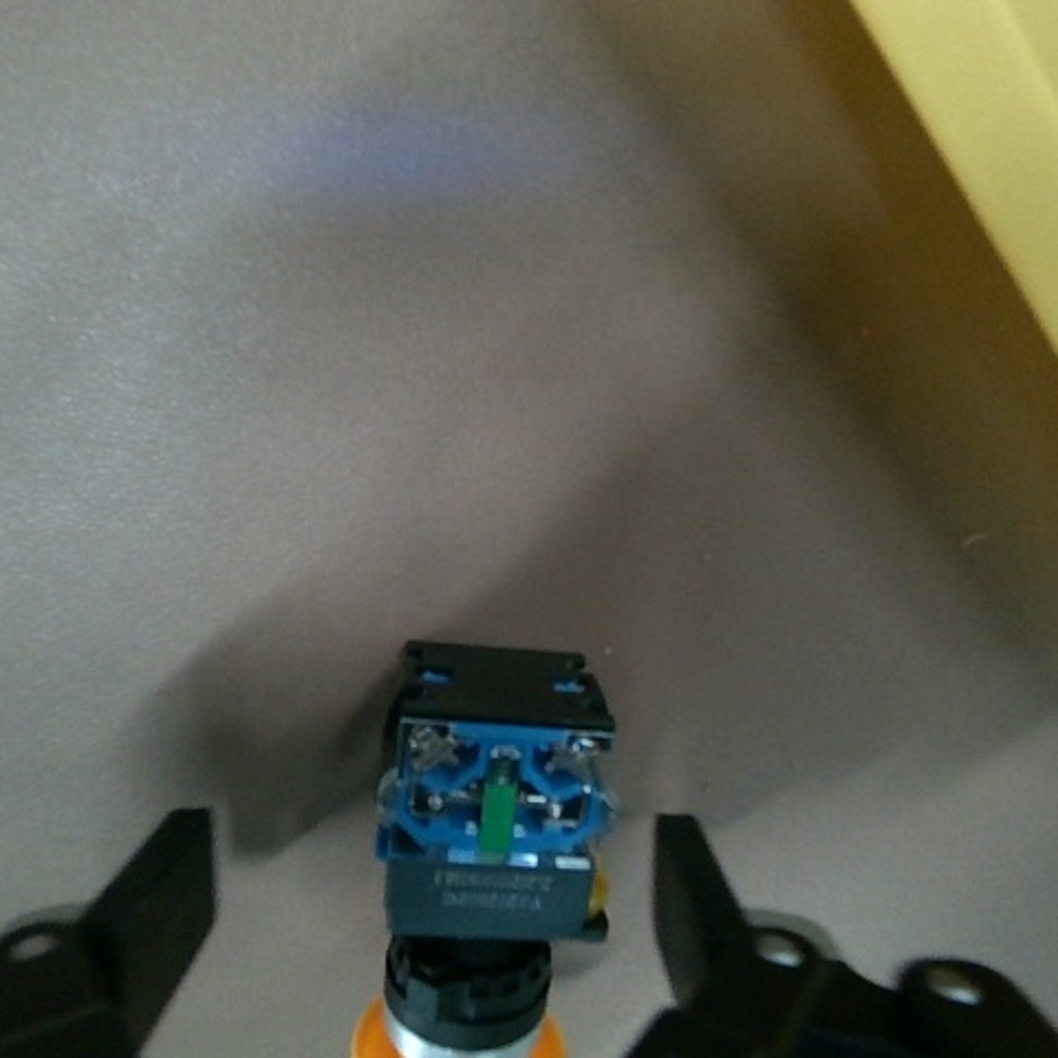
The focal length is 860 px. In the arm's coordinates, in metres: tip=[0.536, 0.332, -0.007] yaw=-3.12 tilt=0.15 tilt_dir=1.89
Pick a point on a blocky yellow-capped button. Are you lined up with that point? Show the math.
Blocky yellow-capped button: at (494, 827)
Where the gripper would land: (443, 842)
Offset right in the picture ≈ 0.009 m
Offset up in the picture ≈ 0.024 m
Picture right, in the arm's axes = (cos(yaw), sin(yaw)) = (cos(-3.12), sin(-3.12)) = (-1.000, -0.022)
Picture up, in the arm's axes = (-sin(yaw), cos(yaw)) = (0.022, -1.000)
Move = offset right * picture right + offset up * picture up = 0.009 * (-1.000, -0.022) + 0.024 * (0.022, -1.000) = (-0.008, -0.024) m
Target = tip + move = (0.536, 0.332) + (-0.008, -0.024) = (0.528, 0.308) m
Length of the move = sqrt((-0.008)^2 + (-0.024)^2) = 0.025 m
Lined up (within 0.02 m)? 0.025 >= 0.02, so no
